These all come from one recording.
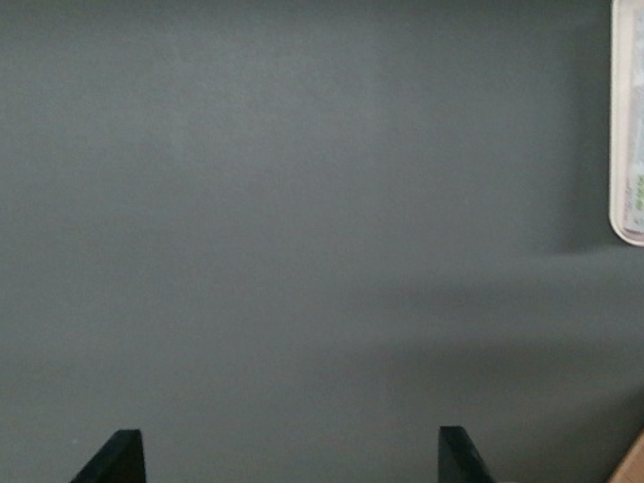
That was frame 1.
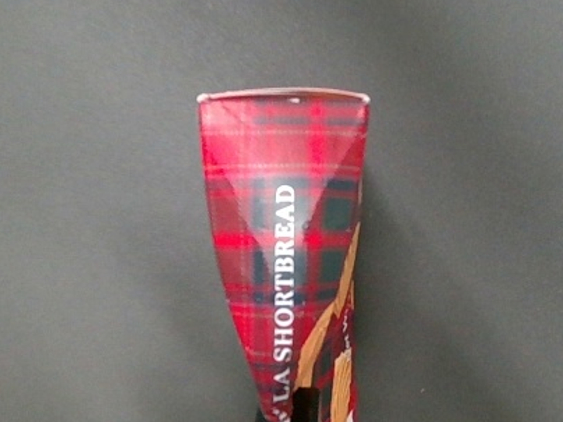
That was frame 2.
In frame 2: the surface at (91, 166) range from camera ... 252 mm.
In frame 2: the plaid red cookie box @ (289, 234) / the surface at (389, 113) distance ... 134 mm.
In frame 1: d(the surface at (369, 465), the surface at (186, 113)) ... 449 mm.
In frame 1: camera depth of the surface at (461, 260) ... 539 mm.
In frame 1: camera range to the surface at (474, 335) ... 549 mm.
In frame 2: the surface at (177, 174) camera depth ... 249 mm.
